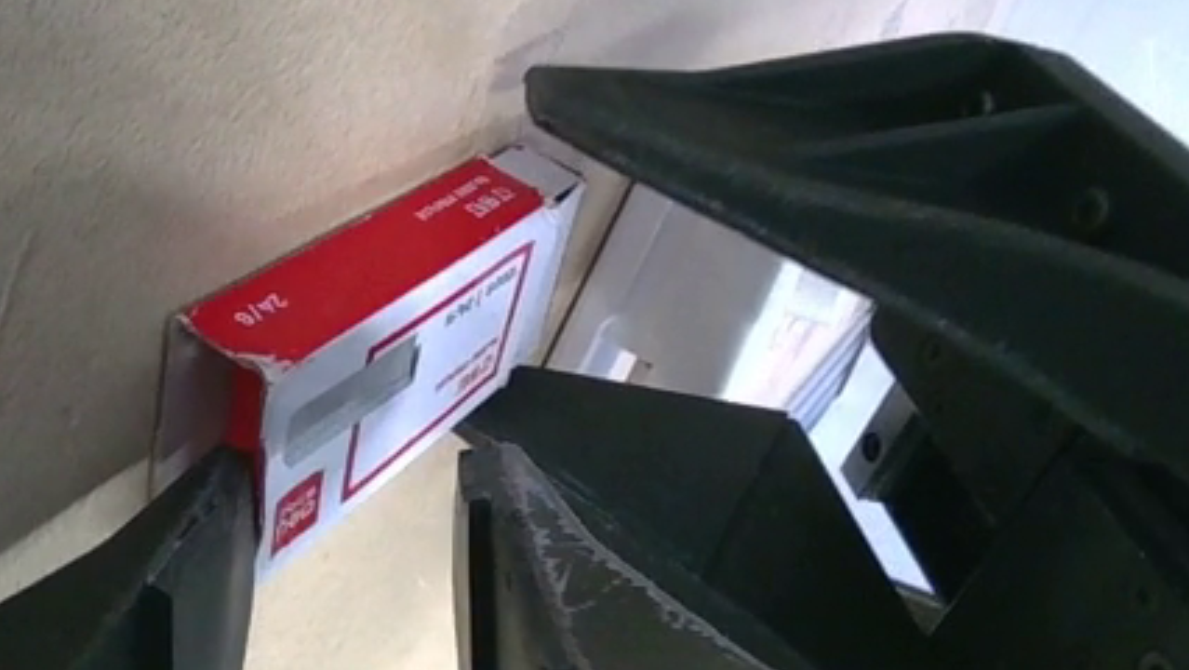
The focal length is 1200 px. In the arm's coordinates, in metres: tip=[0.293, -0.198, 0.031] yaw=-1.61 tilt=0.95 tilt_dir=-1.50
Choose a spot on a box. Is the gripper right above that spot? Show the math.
Box: at (339, 355)
Going straight down, the gripper lands at: (315, 438)
Offset right in the image ≈ 0.006 m
Offset up in the image ≈ 0.010 m
Image right, in the arm's axes = (cos(yaw), sin(yaw)) = (cos(-1.61), sin(-1.61)) = (-0.039, -0.999)
Image up, in the arm's axes = (-sin(yaw), cos(yaw)) = (0.999, -0.039)
Move = offset right * image right + offset up * image up = 0.006 * (-0.039, -0.999) + 0.010 * (0.999, -0.039) = (0.010, -0.006) m
Target = tip + move = (0.293, -0.198) + (0.010, -0.006) = (0.303, -0.204) m
Length of the move = sqrt(0.010^2 + (-0.006)^2) = 0.012 m
Lined up (within 0.02 m)? 0.012 < 0.02, so yes
